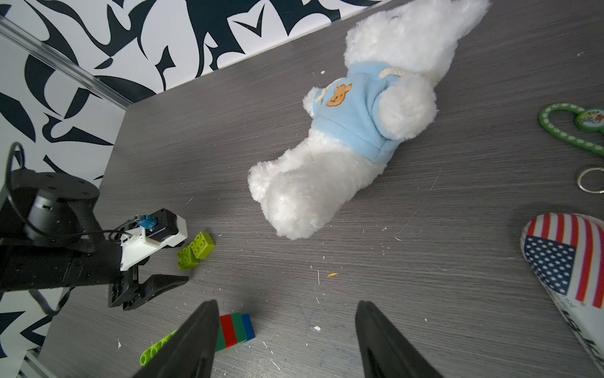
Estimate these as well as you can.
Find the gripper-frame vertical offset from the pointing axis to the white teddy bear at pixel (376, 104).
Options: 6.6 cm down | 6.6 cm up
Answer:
6.6 cm up
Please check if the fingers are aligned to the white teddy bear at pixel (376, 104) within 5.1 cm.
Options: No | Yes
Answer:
No
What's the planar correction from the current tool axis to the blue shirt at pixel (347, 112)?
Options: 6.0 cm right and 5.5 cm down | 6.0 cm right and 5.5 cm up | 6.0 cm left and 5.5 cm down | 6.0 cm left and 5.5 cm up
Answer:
6.0 cm right and 5.5 cm up
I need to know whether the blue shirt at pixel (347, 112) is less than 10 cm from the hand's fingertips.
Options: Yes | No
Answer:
No
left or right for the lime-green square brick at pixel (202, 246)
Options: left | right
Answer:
left
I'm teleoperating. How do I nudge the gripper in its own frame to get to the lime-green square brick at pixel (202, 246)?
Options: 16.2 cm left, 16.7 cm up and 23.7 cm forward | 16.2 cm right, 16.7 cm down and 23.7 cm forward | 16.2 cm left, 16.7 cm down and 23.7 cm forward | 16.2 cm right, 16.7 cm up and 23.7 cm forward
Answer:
16.2 cm left, 16.7 cm down and 23.7 cm forward
